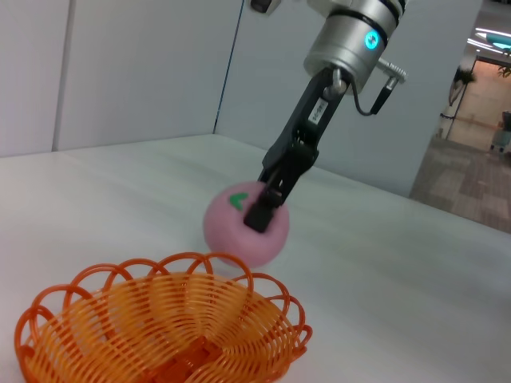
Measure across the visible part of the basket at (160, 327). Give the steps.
Actual size ≈ 15.9 cm
Edges: (20, 317), (305, 317)
Apparent size = 305 − 20 = 285 px
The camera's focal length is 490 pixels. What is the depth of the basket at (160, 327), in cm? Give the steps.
Depth = focal length × actual size / apparent size = 490 × 15.9 / 285 = 27.3 cm
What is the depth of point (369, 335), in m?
0.352
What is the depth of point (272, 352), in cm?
27.8
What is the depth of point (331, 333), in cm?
34.2
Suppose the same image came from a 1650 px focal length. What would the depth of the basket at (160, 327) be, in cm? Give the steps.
Depth = focal length × actual size / apparent size = 1650 × 15.9 / 285 = 92.1 cm
